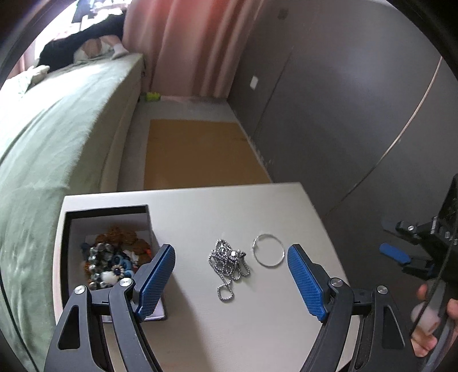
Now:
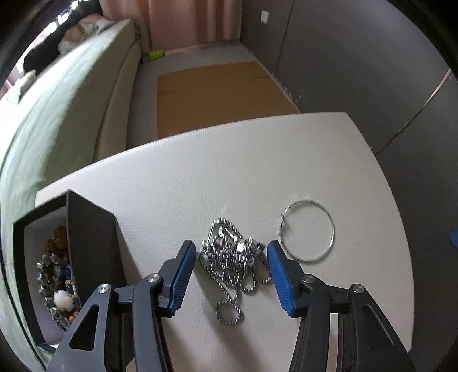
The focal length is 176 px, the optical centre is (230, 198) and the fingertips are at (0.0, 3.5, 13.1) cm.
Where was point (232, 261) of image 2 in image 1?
[228, 261]
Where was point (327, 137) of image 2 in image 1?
[284, 200]
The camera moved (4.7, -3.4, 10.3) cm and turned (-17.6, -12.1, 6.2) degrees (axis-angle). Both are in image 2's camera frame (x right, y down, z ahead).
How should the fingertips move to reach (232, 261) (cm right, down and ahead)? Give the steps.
Same point in image 1: (228, 261)
Lens distortion: small
With the camera's turn undone = (228, 261) rotated by (17.6, 12.1, -6.2) degrees = (269, 203)
Parallax in y = 203 - 261 = -58 px
Pixels from centre = 203 - 198 = 5 px
Depth = (focal length × move down - pixels from centre × move ahead) / parallax = (176 × (-3.4) - 5 × 10.3) / (-58) = (-598.4 - 51.5) / (-58) = -649.9 / (-58) = 11.2 cm
Right of the camera ≈ 0.2 cm
Down from the camera ≈ 4.2 cm
From the fingertips = (right, down, depth) - fingertips = (0.2, 4.2, 11.2) - (0.0, 3.5, 13.1) = (0.2, 0.7, -1.9) cm
Between the fingers? yes
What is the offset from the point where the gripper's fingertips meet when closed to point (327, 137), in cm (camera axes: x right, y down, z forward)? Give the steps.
Same point in image 1: (284, 200)
Lens distortion: too large to triangulate
Depth ≈ 16.2 cm
Right of the camera ≈ 10.6 cm
Down from the camera ≈ -6.6 cm
From the fingertips = (right, down, depth) - fingertips = (10.6, -6.6, 16.2) - (0.0, 3.5, 13.1) = (10.6, -10.1, 3.1) cm
Between the fingers? no
